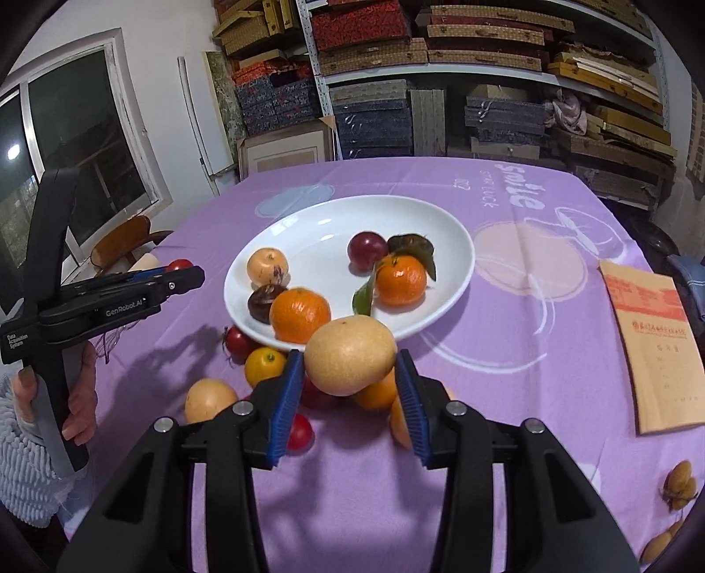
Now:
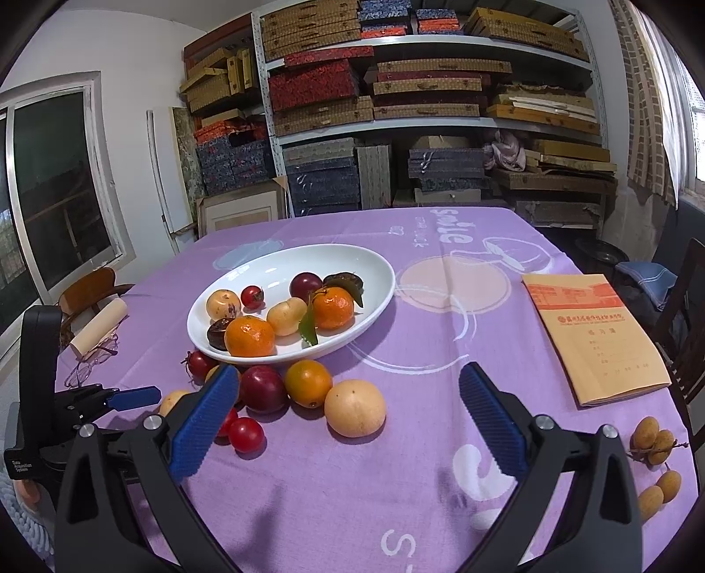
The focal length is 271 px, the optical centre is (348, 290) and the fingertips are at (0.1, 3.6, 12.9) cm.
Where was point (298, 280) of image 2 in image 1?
[358, 241]
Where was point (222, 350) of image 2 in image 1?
[266, 328]
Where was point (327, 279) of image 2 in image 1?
[392, 241]
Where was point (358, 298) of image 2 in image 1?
[431, 269]
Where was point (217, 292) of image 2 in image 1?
[261, 251]
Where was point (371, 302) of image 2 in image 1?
[446, 276]
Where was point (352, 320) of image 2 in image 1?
[423, 296]
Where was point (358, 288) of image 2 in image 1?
[429, 256]
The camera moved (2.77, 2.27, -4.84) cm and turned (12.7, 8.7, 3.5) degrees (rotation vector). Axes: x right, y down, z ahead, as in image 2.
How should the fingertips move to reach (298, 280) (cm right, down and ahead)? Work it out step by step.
In image 1: (358, 241)
Lens distortion: small
Corrected for the turn = (358, 241) rotated by (-12.7, -8.7, -3.5) degrees = (316, 302)
Shift in y = 302 - 280 = 22 px
Pixels from centre = 302 - 290 = 12 px
Depth = (focal length * move down - pixels from centre * move ahead) / shift = (271 * 2.27 - 12 * (-4.84)) / 22 = (615.17 - (-58.08)) / 22 = 673.25 / 22 = 30.6 cm
Right of the camera = (x - centre x) * depth / focal length = (298 - 348) * 30.6 / 271 = -5.6 cm
Down from the camera = (y - centre y) * depth / focal length = (280 - 290) * 30.6 / 271 = -1.1 cm
From the fingertips = (right, down, depth) - fingertips = (-5.6, -1.1, 30.6) - (0.1, 3.6, 12.9) = (-5.7, -4.7, 17.7) cm
If I closed now, would that point be between the fingertips? no
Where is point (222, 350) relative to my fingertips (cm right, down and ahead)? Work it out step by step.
In image 1: (266, 328)
Lens distortion: too large to triangulate
Estimated depth: about 25.9 cm
Right of the camera: about -13.2 cm
Down from the camera: about 6.3 cm
From the fingertips = (right, down, depth) - fingertips = (-13.2, 6.3, 25.9) - (0.1, 3.6, 12.9) = (-13.3, 2.7, 13.0) cm
If I closed now, would that point be between the fingertips? no
